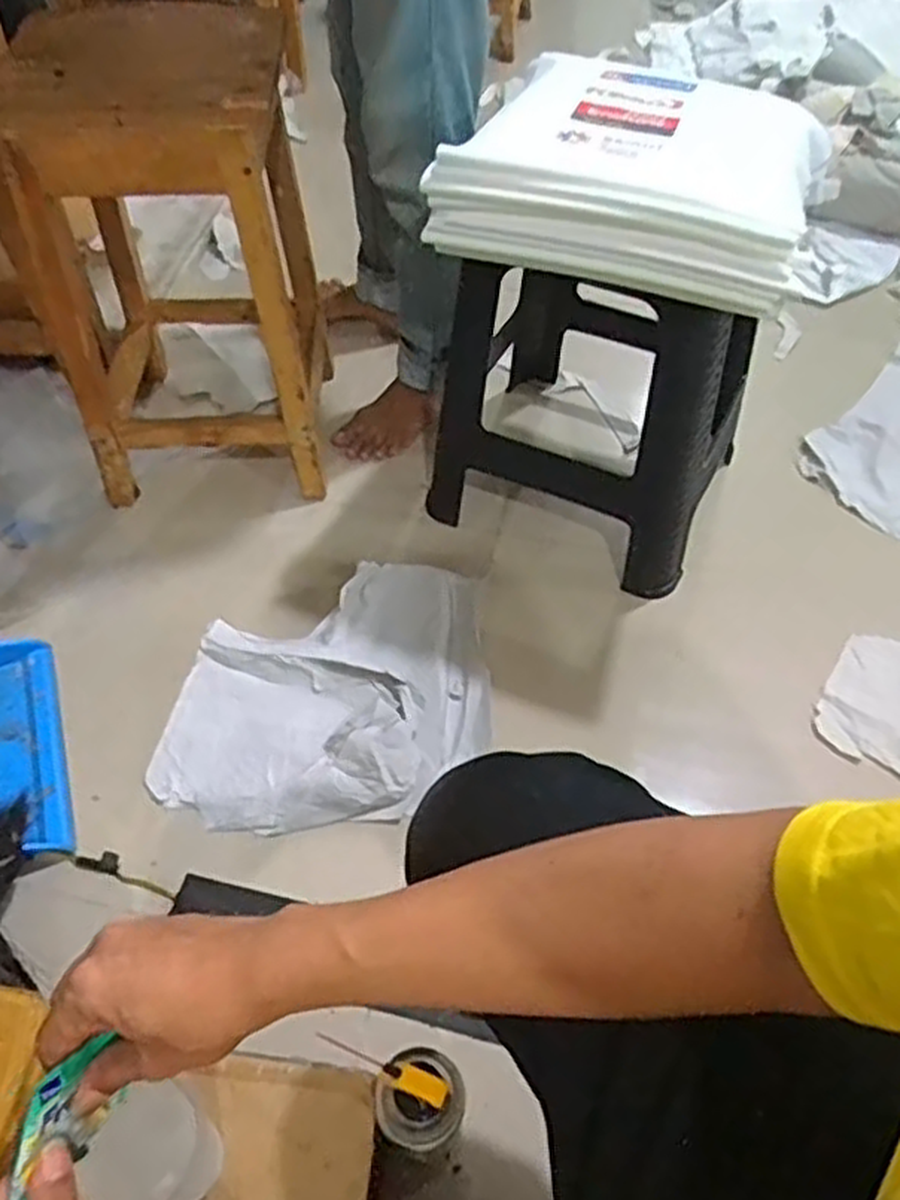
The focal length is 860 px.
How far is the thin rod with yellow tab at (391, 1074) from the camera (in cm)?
57.2
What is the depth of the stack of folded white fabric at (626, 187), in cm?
88.0
